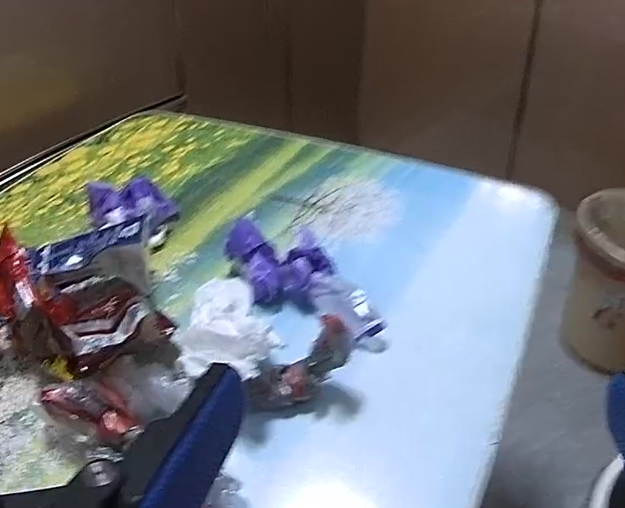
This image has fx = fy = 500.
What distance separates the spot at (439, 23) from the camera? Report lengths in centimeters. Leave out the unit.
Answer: 109.4
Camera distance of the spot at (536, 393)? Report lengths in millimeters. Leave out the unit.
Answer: 810
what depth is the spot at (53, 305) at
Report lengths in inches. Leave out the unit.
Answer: 12.7
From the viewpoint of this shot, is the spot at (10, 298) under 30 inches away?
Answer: yep
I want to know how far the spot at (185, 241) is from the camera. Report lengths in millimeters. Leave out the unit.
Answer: 432
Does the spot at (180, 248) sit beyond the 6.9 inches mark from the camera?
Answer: yep
